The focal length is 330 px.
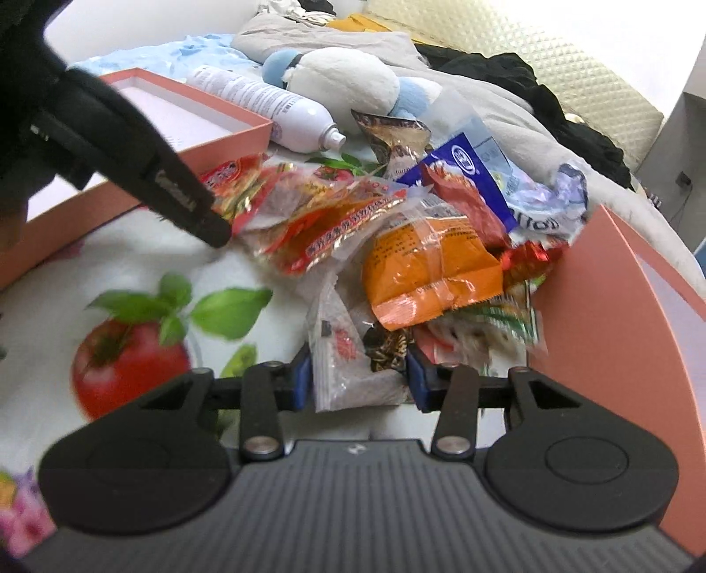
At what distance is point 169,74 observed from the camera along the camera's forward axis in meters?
0.421

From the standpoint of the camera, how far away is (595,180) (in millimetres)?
494

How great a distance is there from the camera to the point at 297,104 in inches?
11.89

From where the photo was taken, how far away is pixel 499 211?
0.310 m

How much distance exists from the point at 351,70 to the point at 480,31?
1.590 metres

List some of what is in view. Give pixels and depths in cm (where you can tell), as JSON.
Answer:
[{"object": "dark gold packet", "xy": [388, 352], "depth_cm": 13.7}, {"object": "orange packet", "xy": [428, 269], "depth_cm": 16.5}, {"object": "clear white packet", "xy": [344, 370]}]

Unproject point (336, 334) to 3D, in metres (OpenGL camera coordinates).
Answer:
(-0.009, -0.025, -0.133)

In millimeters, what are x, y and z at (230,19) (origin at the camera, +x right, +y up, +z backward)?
(-654, 1318, -1218)

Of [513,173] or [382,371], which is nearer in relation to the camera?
[382,371]

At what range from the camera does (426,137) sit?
0.350 meters

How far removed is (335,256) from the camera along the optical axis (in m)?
0.160

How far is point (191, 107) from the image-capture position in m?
0.336

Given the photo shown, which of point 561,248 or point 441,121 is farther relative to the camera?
point 441,121

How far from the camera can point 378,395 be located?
129 millimetres

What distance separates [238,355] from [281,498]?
0.130 m

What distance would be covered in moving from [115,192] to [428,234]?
214mm

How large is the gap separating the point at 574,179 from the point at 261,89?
420 mm

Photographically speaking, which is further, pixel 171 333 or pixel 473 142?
pixel 473 142
